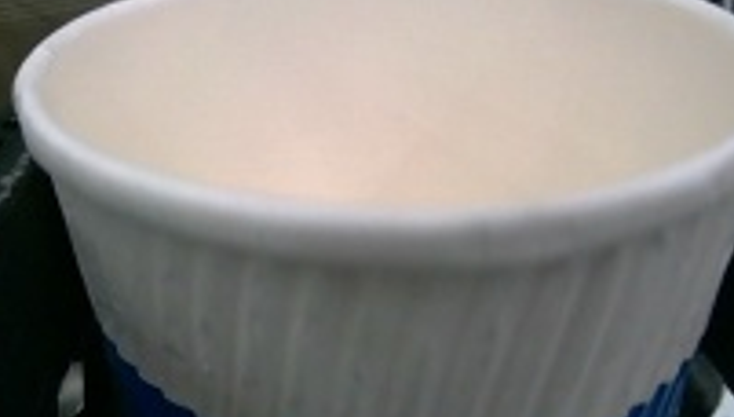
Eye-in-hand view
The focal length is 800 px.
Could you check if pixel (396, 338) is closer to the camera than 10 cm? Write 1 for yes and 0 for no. 1
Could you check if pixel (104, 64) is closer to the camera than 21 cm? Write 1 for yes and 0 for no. 1
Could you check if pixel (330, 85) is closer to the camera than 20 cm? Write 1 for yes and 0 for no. 1
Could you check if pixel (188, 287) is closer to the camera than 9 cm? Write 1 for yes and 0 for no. 1
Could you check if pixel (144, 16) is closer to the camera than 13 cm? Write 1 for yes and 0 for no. 1
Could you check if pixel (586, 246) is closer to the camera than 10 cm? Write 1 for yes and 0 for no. 1
